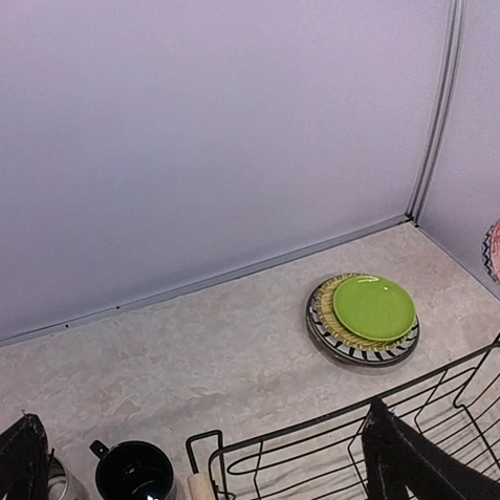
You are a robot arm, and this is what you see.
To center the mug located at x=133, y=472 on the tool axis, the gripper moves 9 centimetres to the left and 35 centimetres down.
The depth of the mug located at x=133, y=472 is 42 centimetres.
